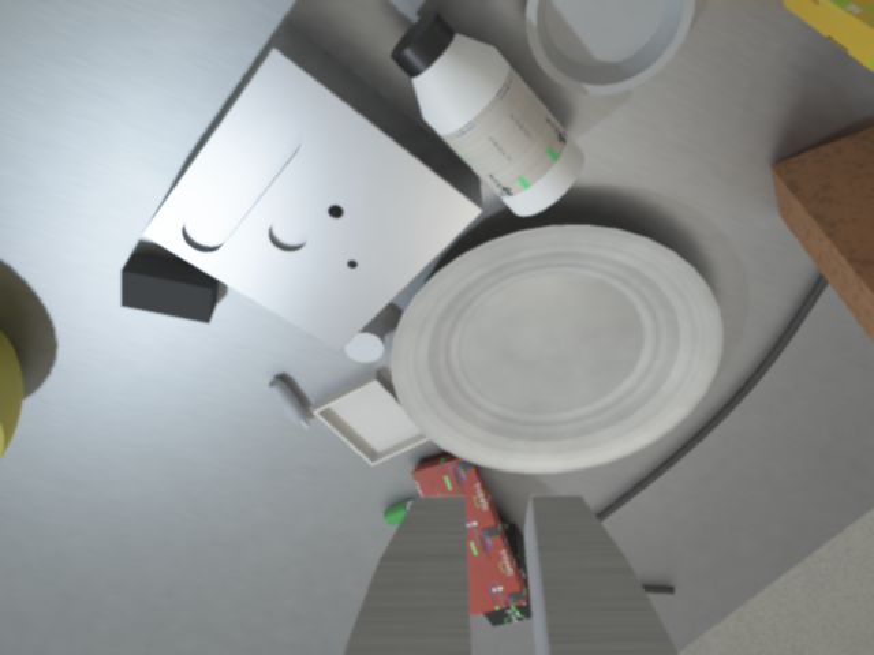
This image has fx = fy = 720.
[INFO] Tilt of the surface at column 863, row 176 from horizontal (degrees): 90
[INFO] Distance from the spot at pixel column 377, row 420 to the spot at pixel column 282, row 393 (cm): 7.4
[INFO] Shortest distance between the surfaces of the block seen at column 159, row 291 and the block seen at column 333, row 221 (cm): 2.6
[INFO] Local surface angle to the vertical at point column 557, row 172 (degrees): 61
